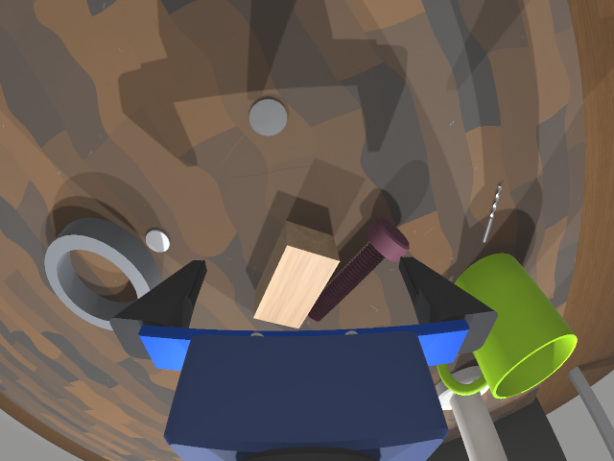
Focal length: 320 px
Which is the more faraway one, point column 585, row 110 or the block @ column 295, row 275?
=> Point column 585, row 110.
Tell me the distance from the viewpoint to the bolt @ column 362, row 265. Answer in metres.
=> 0.217 metres.
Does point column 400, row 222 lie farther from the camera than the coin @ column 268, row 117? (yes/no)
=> Yes.
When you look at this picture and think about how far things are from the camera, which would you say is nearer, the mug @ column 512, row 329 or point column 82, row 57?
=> Point column 82, row 57.
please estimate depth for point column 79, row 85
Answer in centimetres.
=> 15.2 centimetres.
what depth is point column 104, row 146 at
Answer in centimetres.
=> 17.7 centimetres.
